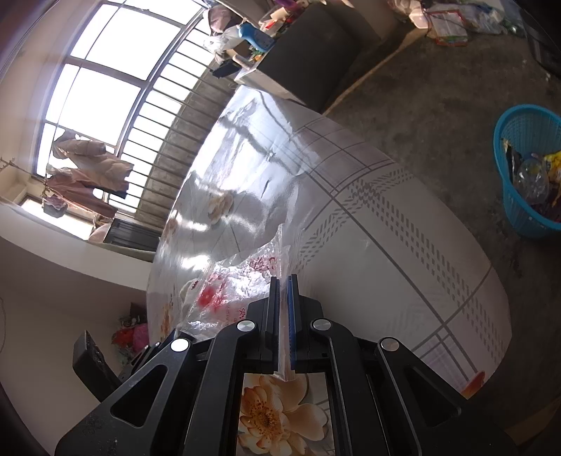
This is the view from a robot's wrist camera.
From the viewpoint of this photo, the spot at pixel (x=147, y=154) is 1.84 m away.
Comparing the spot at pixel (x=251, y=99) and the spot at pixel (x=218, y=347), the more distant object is the spot at pixel (x=251, y=99).
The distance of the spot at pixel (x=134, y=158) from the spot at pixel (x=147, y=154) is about 0.16 m.
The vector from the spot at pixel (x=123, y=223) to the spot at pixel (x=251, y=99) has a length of 1.86 m.
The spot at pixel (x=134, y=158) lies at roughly 1.79 m from the camera.
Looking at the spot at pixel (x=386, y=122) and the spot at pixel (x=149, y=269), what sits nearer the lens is the spot at pixel (x=386, y=122).
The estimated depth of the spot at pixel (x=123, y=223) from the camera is 1.52 m.
